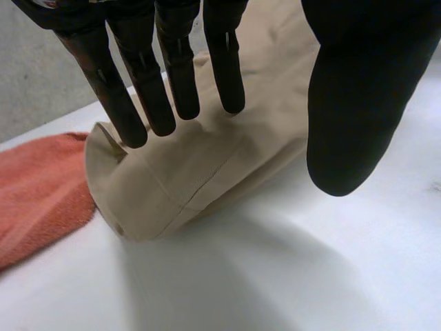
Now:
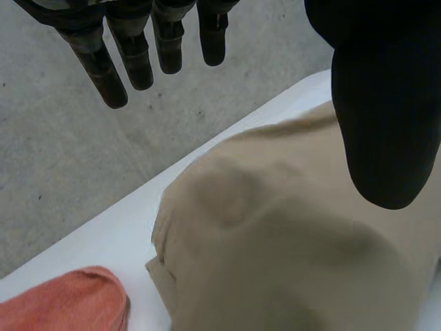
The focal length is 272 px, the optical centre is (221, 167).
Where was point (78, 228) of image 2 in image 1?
[64, 116]
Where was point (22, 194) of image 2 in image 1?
[7, 70]
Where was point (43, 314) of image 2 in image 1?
[36, 161]
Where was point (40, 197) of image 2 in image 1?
[26, 77]
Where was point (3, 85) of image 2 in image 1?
out of view
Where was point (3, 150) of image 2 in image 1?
out of view
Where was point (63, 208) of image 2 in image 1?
[49, 93]
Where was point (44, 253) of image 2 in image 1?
[29, 132]
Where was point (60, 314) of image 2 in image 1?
[52, 163]
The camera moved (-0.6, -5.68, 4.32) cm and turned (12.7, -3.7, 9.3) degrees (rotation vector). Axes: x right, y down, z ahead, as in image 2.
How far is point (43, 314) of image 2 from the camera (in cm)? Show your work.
Match in image 1: (36, 161)
Lens distortion: small
With the camera's turn undone = (36, 161) rotated by (-12.7, 3.7, -9.3) degrees = (62, 249)
Disparity in y = 249 − 314 = -65 px
Pixels from centre = 249 − 167 = 82 px
Depth = (focal length × move down − pixels from centre × move ahead) / disparity = (272 × (-5.68) − 82 × 4.32) / (-65) = (-1544.96 − 354.24) / (-65) = -1899.2 / (-65) = 29.2 cm
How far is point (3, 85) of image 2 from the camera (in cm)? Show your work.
Match in image 1: out of view, so can't triangulate
Depth ≈ 51.8 cm
